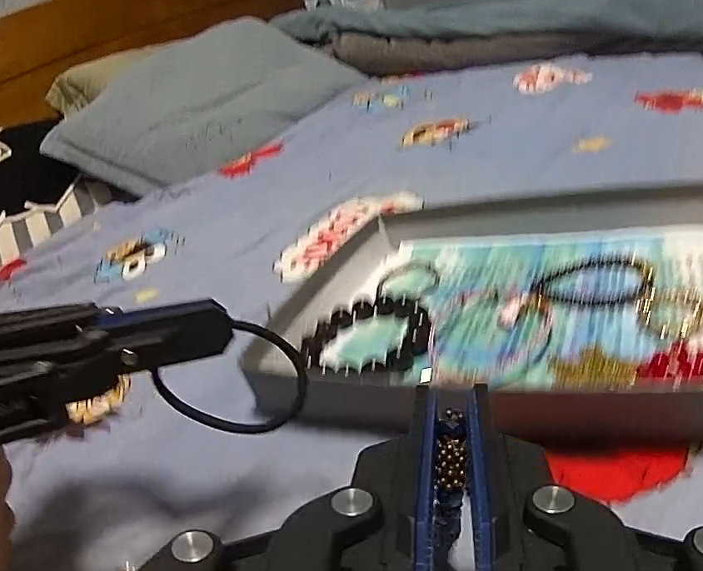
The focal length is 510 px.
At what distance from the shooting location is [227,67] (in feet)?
3.520

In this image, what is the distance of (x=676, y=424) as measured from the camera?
161mm

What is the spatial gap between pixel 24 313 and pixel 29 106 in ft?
3.782

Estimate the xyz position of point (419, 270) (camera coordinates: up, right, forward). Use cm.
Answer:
(1.0, 4.8, 36.6)

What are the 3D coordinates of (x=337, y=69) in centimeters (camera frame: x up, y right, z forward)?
(54.0, -4.9, 121.4)

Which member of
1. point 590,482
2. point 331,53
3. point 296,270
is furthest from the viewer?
point 331,53

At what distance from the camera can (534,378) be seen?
23.5 cm

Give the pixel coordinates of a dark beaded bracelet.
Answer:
(449, 466)

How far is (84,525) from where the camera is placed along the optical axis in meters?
0.234

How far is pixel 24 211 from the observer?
0.855m

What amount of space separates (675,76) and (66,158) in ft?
3.675

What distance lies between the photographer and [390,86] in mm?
1010

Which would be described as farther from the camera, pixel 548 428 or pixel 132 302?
pixel 132 302

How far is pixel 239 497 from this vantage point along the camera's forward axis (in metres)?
0.232

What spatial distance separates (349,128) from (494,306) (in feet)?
1.948

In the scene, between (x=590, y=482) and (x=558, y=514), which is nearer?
(x=558, y=514)

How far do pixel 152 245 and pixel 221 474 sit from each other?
418 mm

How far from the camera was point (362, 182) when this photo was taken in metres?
0.587
